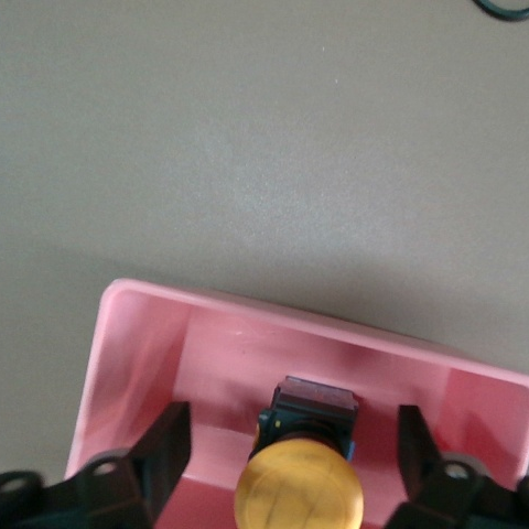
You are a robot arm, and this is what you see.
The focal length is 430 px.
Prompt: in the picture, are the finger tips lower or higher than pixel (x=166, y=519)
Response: Higher.

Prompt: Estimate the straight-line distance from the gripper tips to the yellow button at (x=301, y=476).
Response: About 41 mm.

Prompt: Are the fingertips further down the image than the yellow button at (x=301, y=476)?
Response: No.

